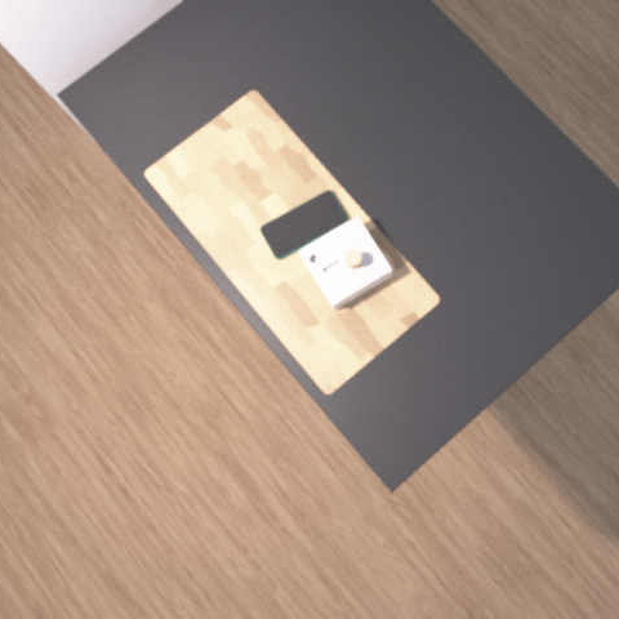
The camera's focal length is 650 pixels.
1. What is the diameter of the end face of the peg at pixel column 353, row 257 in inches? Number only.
1.0
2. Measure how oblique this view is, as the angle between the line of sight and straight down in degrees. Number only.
12
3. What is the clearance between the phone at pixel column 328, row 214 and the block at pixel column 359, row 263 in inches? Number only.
0.4
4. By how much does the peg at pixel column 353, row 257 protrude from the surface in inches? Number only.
1.0
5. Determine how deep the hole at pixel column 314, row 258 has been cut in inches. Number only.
0.6
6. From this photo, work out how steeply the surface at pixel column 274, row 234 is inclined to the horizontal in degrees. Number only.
0
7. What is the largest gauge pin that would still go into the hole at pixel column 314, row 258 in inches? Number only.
0.6
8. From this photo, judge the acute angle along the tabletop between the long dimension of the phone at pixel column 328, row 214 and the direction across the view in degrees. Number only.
29
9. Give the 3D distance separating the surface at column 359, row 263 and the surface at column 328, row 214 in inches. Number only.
5.0
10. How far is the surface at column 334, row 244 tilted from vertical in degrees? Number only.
90
